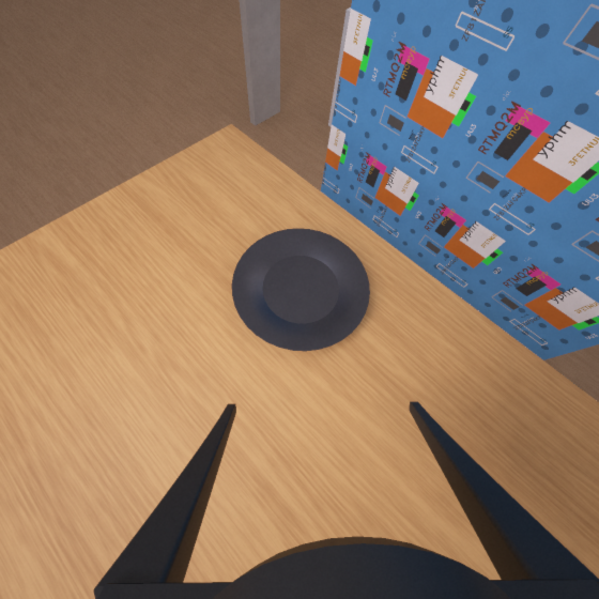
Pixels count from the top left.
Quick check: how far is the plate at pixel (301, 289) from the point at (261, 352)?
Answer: approx. 4.2 inches
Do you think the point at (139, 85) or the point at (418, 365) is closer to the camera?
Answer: the point at (418, 365)
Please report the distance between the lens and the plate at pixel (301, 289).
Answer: approx. 16.6 inches
